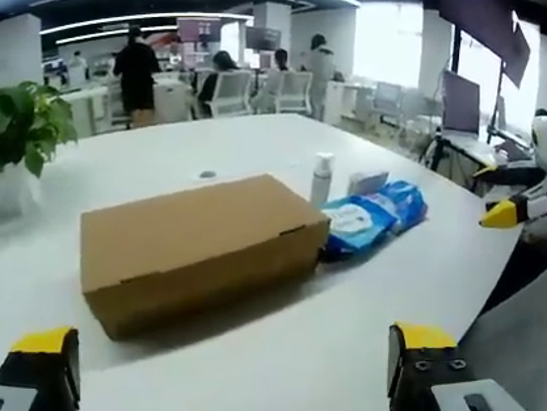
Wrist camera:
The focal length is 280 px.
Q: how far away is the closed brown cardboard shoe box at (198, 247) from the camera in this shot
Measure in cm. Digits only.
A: 28.0
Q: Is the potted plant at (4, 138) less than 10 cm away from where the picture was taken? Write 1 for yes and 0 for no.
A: 0
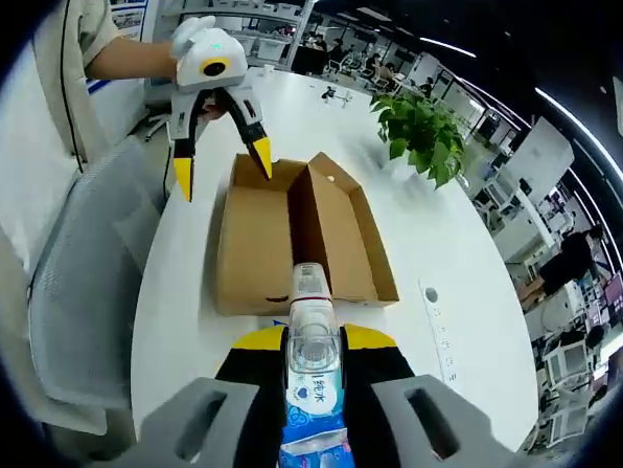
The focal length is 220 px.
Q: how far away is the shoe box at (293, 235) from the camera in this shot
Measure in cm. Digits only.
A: 43.8
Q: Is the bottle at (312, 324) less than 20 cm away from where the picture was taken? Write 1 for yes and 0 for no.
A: 1
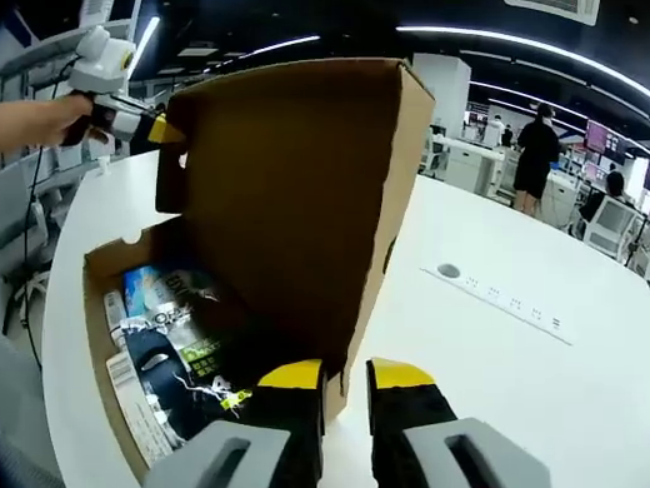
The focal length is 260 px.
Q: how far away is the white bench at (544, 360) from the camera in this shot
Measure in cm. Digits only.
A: 22.5
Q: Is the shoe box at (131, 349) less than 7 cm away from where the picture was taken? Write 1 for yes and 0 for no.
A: 0
